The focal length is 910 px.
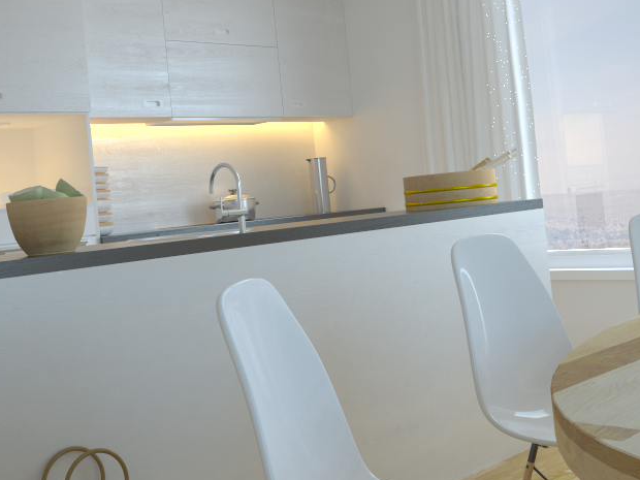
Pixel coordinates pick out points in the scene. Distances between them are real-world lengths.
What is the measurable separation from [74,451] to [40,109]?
2291 millimetres

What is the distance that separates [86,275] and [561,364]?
128cm

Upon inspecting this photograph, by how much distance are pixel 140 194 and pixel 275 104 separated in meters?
0.95

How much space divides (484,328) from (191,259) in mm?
826

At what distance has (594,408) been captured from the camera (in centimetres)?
117

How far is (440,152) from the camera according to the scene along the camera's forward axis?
5278 millimetres

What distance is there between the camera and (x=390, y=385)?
3046mm

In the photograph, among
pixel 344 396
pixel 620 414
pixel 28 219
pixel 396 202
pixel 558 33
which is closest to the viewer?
pixel 620 414

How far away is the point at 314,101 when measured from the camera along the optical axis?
5.61 m

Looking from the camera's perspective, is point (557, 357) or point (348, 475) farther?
point (557, 357)

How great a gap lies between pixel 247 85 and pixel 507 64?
148 cm

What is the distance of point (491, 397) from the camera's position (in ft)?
6.91

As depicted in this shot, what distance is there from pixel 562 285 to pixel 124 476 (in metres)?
3.20

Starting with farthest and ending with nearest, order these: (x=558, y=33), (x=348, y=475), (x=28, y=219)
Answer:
1. (x=558, y=33)
2. (x=28, y=219)
3. (x=348, y=475)

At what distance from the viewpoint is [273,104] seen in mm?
5374

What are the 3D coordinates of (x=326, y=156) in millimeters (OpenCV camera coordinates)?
(45, -557, 6056)

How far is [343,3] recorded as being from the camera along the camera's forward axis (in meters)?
5.81

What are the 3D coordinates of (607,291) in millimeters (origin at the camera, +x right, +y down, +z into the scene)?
(1464, 261, 4679)

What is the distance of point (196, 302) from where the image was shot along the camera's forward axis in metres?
2.52

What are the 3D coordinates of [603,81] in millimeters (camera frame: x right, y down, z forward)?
(1461, -819, 4666)

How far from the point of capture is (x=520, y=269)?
234cm

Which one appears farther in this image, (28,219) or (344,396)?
(344,396)

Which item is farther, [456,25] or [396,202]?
[396,202]
